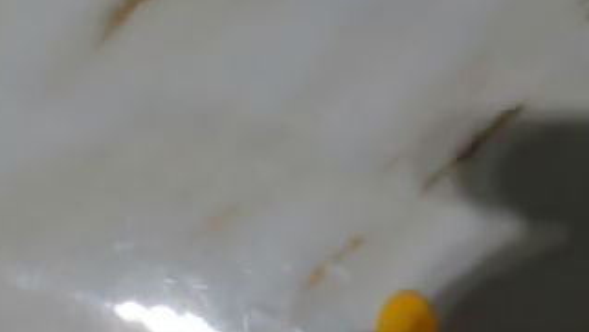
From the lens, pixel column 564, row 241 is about 24.3cm away.
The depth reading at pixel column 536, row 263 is 24.3cm.
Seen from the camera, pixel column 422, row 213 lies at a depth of 24.5cm.
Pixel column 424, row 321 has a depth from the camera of 24.1cm.
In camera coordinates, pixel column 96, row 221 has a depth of 24.6cm.
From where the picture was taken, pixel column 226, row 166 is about 24.7cm away.
